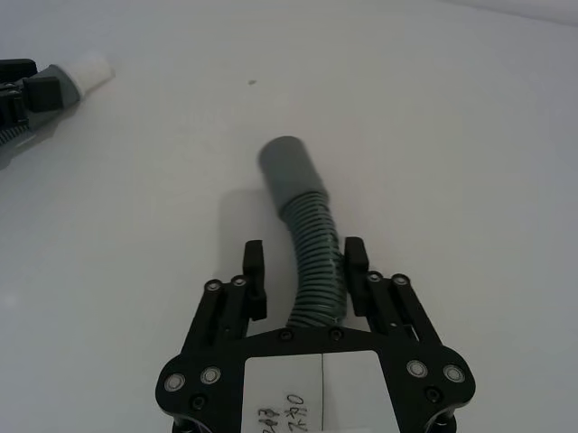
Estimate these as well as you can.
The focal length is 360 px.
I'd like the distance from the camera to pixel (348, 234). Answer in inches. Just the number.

7.0

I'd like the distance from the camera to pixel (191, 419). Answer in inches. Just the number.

3.8

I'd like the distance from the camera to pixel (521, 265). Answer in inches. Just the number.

6.7

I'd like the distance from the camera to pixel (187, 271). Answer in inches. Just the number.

6.7

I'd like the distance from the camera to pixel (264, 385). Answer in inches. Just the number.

4.1

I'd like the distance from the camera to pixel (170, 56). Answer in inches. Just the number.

9.5

